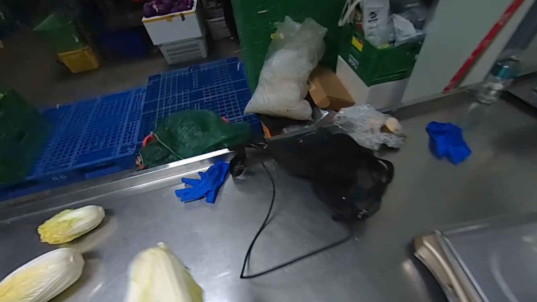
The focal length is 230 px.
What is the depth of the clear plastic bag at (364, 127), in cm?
73.7
